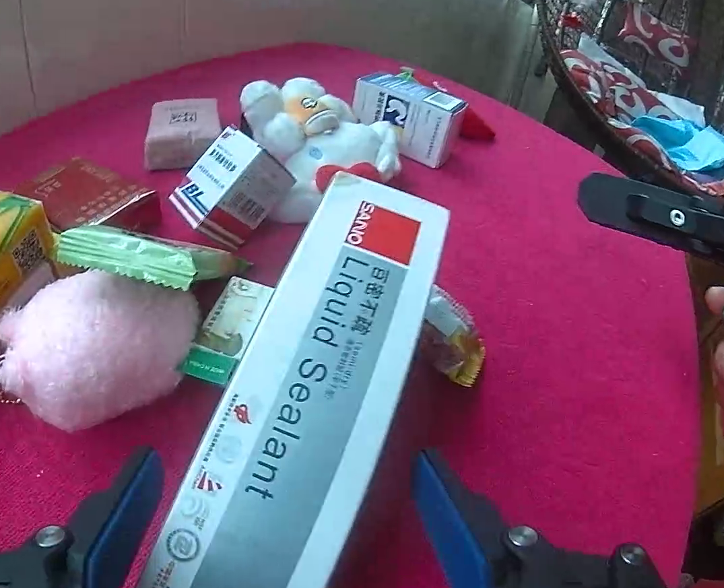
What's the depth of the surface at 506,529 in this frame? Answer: The surface at 506,529 sits about 7.4 cm away.
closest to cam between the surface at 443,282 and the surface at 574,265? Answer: The surface at 443,282 is in front.
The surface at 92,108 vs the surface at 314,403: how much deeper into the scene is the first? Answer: by 21.5 cm
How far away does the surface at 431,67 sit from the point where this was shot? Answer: Estimated at 101.2 cm.
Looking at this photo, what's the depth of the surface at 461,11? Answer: The depth is 98.5 cm.
